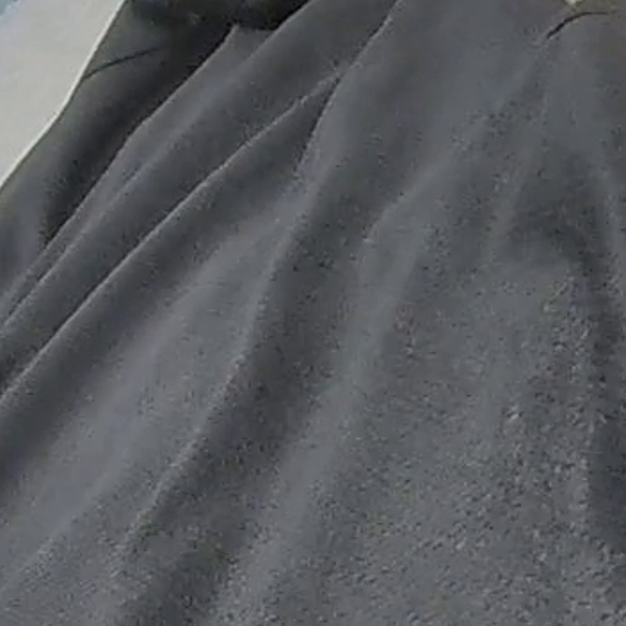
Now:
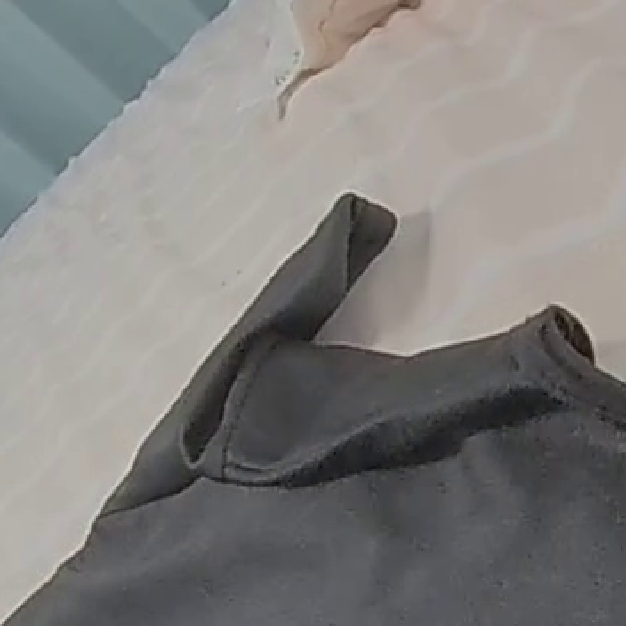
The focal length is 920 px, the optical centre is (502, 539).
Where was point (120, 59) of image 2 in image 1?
out of view
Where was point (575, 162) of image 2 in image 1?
out of view
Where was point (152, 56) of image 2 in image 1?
out of view
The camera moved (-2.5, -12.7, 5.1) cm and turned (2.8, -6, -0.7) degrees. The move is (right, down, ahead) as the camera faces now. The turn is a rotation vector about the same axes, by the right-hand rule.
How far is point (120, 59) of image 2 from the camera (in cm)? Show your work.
In image 1: out of view, so can't triangulate
Depth by eye ≈ 139.9 cm
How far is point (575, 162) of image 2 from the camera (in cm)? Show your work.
In image 1: out of view, so can't triangulate
Depth by eye ≈ 29.7 cm
